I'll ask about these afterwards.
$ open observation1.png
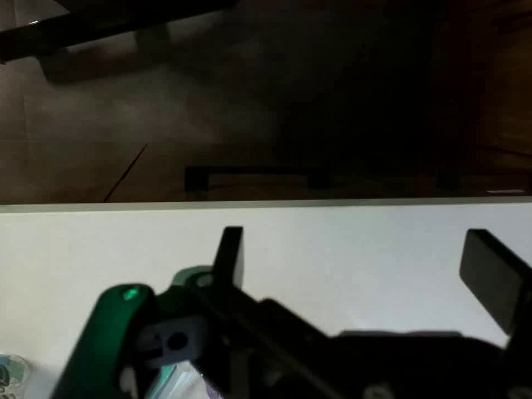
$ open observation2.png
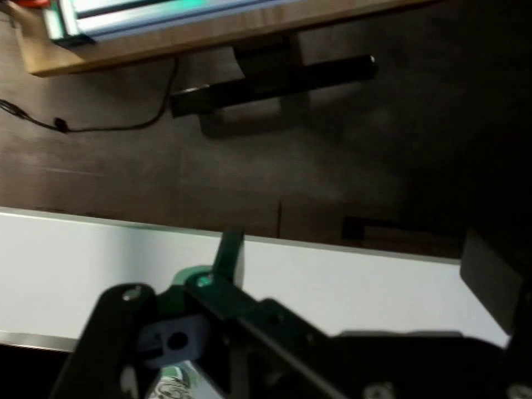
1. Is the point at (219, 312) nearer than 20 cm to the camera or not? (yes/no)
Yes
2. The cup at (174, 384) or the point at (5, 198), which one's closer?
It looks like the cup at (174, 384) is nearer.
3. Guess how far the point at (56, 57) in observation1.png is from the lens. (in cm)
I'd say 116.0 cm.
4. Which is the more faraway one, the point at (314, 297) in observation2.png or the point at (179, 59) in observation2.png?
The farther one is the point at (179, 59) in observation2.png.
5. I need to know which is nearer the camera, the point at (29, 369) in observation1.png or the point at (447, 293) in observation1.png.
The point at (29, 369) in observation1.png is closest.
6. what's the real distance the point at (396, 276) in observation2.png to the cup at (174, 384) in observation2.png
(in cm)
Approximately 29.3 cm.
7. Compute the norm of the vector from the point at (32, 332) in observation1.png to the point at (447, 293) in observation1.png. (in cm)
Roughly 53.5 cm in a straight line.
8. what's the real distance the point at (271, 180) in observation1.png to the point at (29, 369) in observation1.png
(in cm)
About 39.3 cm.
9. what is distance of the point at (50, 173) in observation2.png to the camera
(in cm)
It's about 138.4 cm away.
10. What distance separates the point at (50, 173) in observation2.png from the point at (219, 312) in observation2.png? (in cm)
Looks like 147.3 cm.
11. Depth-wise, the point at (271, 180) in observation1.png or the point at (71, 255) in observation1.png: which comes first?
The point at (71, 255) in observation1.png is in front.
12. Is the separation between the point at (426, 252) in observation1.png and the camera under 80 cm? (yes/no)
Yes
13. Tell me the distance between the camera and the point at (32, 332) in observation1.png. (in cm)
Looks like 47.2 cm.
